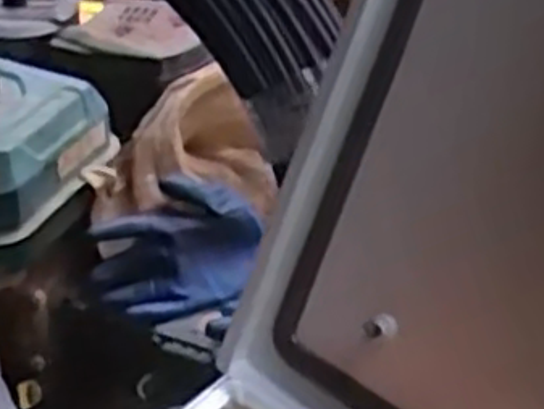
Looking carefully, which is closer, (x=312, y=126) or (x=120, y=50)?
(x=312, y=126)

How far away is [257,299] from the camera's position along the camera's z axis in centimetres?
41.1

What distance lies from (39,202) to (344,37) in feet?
1.755

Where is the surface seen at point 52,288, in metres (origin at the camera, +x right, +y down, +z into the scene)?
(-0.206, 0.079, 0.941)

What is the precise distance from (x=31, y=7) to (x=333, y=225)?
738mm

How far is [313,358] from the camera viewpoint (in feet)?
1.295

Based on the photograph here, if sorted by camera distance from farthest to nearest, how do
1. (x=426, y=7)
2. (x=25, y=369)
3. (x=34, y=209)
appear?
(x=25, y=369) → (x=34, y=209) → (x=426, y=7)

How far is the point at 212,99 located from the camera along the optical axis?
0.953 metres

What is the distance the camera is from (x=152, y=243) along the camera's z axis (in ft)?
3.019

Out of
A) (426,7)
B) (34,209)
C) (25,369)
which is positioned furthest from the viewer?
(25,369)

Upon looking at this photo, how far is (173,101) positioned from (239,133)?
0.262 ft

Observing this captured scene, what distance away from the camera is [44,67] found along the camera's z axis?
3.229 ft

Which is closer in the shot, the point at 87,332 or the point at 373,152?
the point at 373,152

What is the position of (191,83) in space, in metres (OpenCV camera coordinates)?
(-0.077, -0.114, 0.952)

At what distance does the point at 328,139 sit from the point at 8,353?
62.5 centimetres

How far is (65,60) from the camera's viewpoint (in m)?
0.991

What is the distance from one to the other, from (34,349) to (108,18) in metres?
0.341

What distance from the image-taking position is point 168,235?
919mm

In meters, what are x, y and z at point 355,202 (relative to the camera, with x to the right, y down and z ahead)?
(0.032, -0.001, 0.396)

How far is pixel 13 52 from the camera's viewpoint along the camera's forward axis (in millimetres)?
1006

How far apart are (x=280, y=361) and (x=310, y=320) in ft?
0.070

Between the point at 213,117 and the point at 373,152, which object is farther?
the point at 213,117

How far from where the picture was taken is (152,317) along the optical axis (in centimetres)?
91.0
